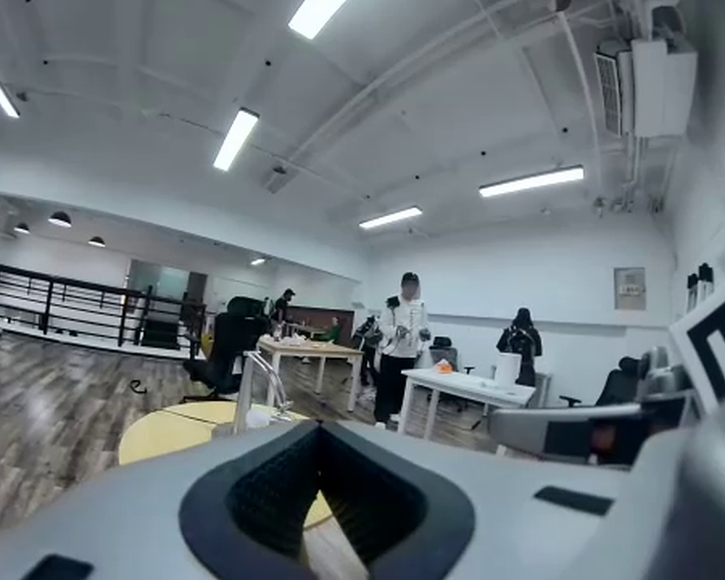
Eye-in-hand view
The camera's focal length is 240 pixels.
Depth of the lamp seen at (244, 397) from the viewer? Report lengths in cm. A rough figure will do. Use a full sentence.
The lamp seen at (244, 397) lies at roughly 52 cm from the camera.
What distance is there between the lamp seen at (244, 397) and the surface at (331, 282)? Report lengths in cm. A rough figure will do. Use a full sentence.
A straight line from the lamp seen at (244, 397) to the surface at (331, 282) would be 652 cm long.
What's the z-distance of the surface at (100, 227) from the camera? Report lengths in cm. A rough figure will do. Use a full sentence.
The distance between the lens and the surface at (100, 227) is 348 cm.
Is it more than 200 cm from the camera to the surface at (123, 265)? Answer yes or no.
yes
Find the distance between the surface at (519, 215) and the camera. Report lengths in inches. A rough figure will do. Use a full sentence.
The estimated depth of the surface at (519, 215) from the camera is 150 in.
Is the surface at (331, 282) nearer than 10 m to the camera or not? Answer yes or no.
yes
